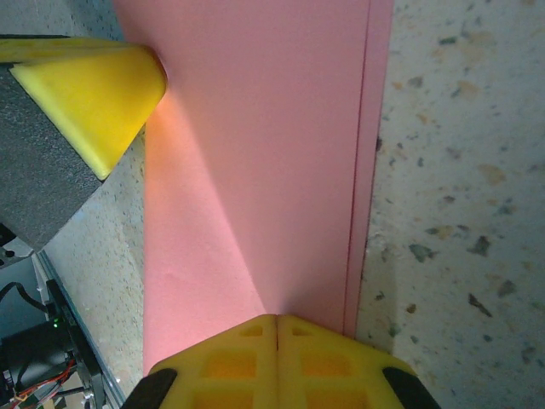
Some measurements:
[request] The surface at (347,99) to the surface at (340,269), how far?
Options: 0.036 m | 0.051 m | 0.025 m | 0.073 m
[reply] 0.036 m
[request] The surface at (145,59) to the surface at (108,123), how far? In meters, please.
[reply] 0.024 m
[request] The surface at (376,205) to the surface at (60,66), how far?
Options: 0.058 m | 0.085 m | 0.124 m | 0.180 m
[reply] 0.085 m
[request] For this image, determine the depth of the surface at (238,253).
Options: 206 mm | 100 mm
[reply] 100 mm
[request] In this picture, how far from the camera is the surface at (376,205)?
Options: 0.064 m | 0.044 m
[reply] 0.064 m
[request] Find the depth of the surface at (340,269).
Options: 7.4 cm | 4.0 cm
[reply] 7.4 cm
